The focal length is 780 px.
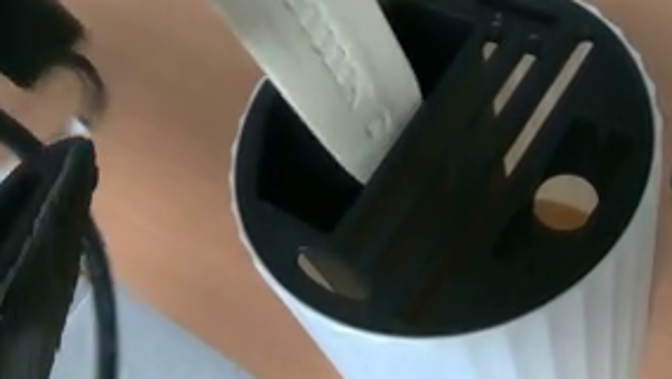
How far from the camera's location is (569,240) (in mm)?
257

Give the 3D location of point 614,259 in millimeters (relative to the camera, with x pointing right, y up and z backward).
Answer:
(93, -23, -259)

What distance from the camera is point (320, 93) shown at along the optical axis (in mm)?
263

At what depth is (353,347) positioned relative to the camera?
27.6cm

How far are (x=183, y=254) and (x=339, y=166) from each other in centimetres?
26.4

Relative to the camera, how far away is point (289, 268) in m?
0.277

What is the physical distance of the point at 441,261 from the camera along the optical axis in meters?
0.264

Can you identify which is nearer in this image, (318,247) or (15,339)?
(15,339)

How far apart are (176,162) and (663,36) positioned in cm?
35.3

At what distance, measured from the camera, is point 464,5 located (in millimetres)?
306

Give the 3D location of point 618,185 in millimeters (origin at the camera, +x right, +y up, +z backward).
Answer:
(95, 1, -260)

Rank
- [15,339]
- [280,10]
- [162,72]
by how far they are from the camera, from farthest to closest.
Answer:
[162,72] > [280,10] > [15,339]

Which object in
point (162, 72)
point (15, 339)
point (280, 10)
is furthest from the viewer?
point (162, 72)

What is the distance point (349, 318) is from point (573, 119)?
105mm

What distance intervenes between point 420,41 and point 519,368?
0.135 meters

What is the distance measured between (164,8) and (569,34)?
46.6cm

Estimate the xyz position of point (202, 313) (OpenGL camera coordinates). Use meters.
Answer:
(-0.087, -0.082, -0.514)

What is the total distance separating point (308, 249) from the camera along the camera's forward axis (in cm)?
27.9

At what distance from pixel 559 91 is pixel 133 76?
447mm

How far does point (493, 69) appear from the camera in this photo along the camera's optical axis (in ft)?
0.958

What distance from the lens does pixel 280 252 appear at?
28.1cm

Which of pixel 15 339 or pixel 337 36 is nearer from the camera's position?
pixel 15 339
